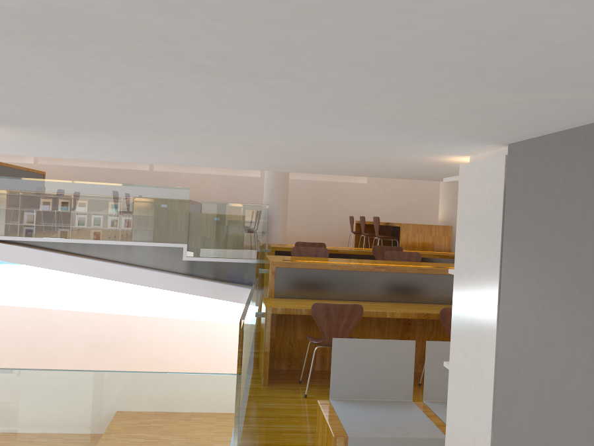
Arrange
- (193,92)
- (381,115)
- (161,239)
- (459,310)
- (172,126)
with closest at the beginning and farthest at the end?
(193,92), (381,115), (172,126), (459,310), (161,239)

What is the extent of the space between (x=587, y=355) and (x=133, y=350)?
11.3m

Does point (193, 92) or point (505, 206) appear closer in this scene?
point (193, 92)

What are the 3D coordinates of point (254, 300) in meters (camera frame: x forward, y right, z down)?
(4.35, -0.32, 0.57)

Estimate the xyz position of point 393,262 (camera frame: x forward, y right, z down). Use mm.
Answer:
(5722, 944, 383)

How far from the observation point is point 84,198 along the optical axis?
7.73m

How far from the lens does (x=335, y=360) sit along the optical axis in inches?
124

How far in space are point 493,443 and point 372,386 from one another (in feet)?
5.06

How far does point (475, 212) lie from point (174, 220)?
255 inches

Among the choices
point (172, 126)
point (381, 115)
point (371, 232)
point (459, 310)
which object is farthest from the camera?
point (371, 232)

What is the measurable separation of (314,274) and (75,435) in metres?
2.58

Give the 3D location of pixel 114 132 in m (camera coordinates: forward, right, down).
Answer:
(1.88, -0.59, -0.29)

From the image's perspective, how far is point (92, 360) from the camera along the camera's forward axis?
11526mm

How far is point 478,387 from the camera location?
1796 millimetres

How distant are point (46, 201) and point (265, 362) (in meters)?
4.55

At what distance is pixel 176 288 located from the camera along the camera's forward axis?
7.94 metres

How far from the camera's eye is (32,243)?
7.84 metres

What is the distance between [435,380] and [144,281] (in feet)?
17.8

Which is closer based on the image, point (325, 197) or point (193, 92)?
point (193, 92)

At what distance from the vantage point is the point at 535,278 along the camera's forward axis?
149 centimetres

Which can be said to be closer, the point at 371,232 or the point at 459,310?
the point at 459,310

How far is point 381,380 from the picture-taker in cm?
319

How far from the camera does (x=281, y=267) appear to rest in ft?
16.6
